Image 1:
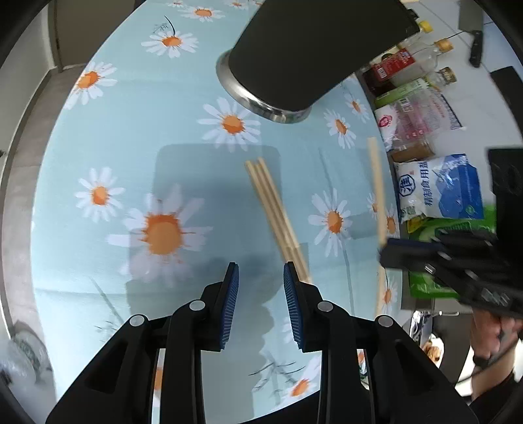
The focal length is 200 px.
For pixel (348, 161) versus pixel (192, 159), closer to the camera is pixel (192, 159).
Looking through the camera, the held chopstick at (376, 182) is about 25.1 centimeters away.
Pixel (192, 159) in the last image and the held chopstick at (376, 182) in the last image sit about 24.2 centimeters from each other.
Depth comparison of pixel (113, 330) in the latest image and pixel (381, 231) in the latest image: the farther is pixel (381, 231) in the latest image.
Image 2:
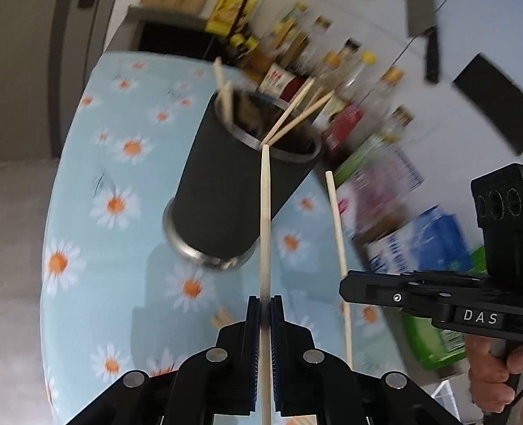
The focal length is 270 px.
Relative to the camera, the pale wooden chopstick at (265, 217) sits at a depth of 13.3 centimeters.
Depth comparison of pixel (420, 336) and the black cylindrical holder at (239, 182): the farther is pixel (420, 336).
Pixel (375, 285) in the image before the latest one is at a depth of 21.7 centimeters.
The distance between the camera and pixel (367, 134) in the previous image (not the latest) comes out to 26.8 centimeters.
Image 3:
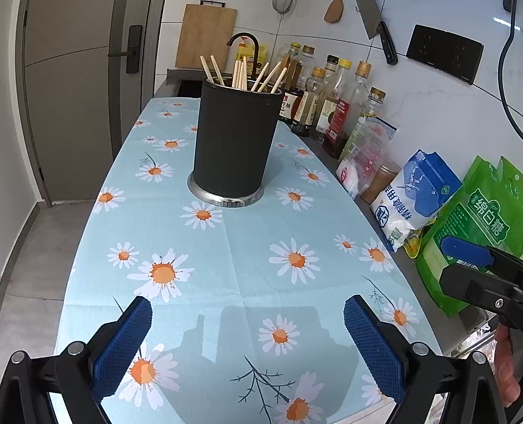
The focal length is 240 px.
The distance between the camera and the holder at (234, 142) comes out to 28.4 centimeters.
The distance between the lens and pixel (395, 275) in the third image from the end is 24.9 centimeters.
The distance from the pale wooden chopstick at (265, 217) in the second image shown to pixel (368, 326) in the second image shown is 29.4 centimeters.
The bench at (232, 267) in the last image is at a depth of 25.7 centimeters.
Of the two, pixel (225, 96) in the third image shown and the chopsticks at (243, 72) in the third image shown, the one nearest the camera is pixel (225, 96) in the third image shown.
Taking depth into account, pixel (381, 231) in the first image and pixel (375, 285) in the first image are 7.3 centimeters apart.
